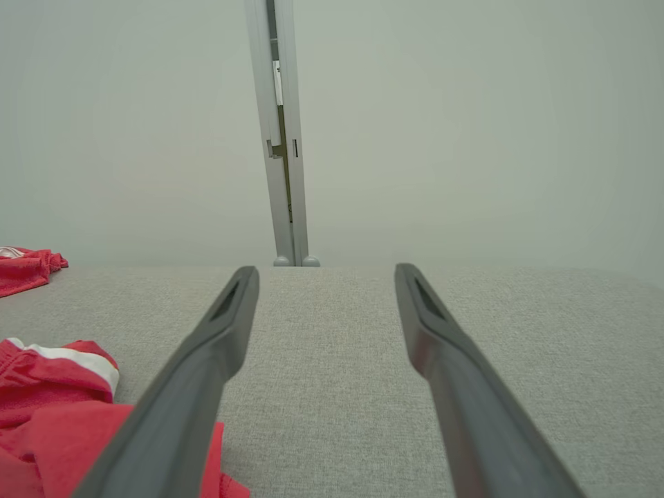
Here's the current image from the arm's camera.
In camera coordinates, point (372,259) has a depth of 30.3 in.
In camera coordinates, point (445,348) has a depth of 3.1 in.
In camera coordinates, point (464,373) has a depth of 2.8 in.
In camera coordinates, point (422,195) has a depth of 27.7 in.
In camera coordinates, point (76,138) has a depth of 27.9 in.
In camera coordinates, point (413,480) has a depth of 8.2 in.
